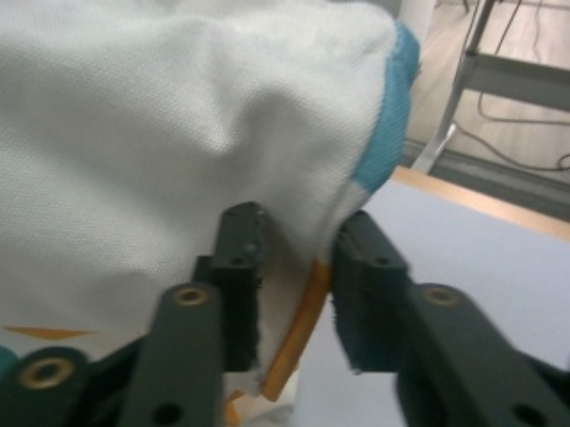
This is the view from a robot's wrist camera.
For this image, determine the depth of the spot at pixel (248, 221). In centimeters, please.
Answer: 9.2
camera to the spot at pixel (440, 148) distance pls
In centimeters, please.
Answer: 175.5
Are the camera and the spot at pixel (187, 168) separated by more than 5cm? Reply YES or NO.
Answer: YES.
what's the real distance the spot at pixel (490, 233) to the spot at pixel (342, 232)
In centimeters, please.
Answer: 34.1
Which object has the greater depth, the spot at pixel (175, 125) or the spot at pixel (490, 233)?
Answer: spot at pixel (490, 233)
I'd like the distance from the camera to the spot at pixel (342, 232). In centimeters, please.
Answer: 9.1
